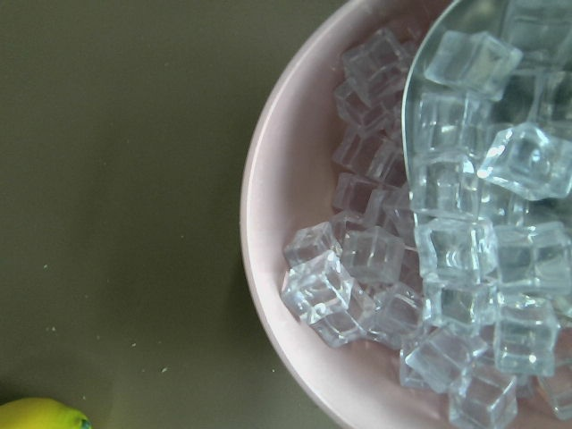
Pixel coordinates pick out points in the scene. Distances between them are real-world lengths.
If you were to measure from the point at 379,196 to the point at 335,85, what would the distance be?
5.8cm

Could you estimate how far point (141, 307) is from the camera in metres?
0.257

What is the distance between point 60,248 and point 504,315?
24.7 centimetres

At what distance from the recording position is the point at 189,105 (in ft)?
0.831

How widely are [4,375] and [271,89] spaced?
24.6 centimetres

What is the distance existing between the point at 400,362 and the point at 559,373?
0.067m

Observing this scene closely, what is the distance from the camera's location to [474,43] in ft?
0.504

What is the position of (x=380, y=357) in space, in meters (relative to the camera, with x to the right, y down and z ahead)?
(0.048, 0.074, 0.213)

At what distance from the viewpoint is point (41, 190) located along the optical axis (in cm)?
25.8

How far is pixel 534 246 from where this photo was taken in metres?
0.158

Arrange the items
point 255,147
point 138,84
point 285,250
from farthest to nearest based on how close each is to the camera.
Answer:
point 138,84 → point 285,250 → point 255,147

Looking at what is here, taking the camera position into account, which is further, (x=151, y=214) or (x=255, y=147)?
(x=151, y=214)

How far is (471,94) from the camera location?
0.521 feet

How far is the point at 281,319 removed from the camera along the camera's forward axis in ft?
0.553

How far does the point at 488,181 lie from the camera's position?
0.163 m

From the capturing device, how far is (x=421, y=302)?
0.189 m

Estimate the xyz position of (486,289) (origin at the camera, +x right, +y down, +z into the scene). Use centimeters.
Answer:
(7.9, 3.0, 16.3)

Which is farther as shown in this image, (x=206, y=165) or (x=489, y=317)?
(x=206, y=165)

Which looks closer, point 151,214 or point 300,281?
point 300,281

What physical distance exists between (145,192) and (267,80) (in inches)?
4.01

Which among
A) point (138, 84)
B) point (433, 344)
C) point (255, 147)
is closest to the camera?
point (255, 147)

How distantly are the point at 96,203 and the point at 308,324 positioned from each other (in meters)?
0.156

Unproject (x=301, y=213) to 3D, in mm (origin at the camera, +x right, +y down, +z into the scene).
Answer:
(8, 0, 218)
